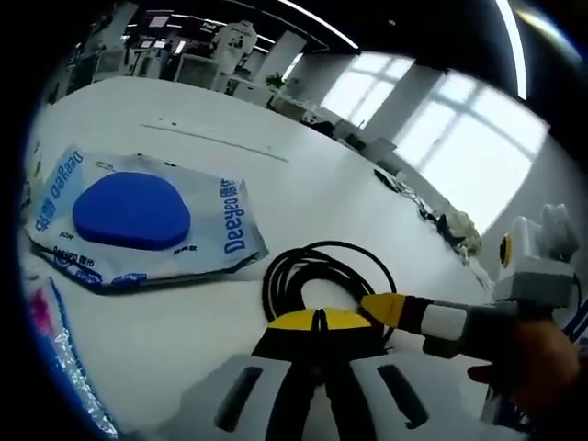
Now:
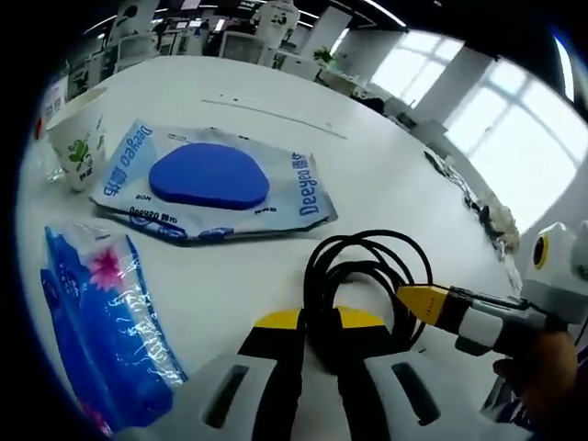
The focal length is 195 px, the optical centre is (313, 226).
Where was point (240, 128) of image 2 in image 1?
[171, 154]
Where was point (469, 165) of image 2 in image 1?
[420, 178]
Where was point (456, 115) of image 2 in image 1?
[405, 131]
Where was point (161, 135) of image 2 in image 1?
[90, 163]
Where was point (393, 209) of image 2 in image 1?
[342, 233]
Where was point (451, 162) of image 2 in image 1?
[402, 177]
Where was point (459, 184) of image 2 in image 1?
[412, 197]
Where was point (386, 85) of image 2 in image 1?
[335, 109]
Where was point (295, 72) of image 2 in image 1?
[246, 98]
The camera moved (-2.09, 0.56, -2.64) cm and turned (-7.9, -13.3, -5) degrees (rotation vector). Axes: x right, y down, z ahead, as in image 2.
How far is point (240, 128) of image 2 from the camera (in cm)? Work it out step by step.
Match in image 1: (171, 154)
Lens distortion: too large to triangulate
Estimated depth ≈ 23.0 cm
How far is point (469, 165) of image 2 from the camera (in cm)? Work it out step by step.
Match in image 1: (420, 178)
Lens distortion: too large to triangulate
Estimated depth ≈ 165.1 cm
